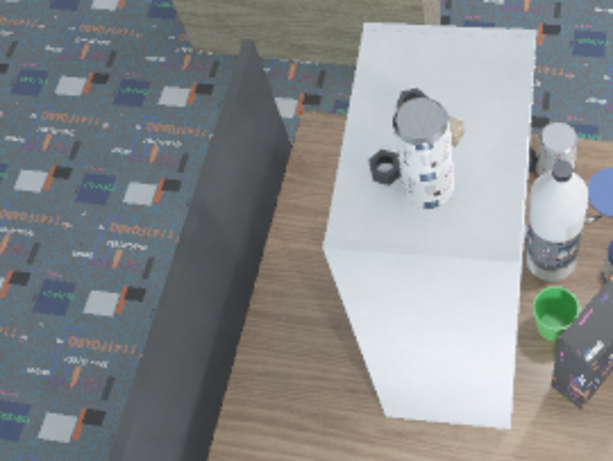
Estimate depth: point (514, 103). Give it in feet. 3.3 feet
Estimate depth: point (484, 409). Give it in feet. 4.6 feet
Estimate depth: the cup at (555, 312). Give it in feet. 5.1 feet
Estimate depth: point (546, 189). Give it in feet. 4.5 feet
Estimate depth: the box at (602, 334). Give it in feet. 4.2 feet
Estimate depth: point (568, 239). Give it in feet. 4.7 feet
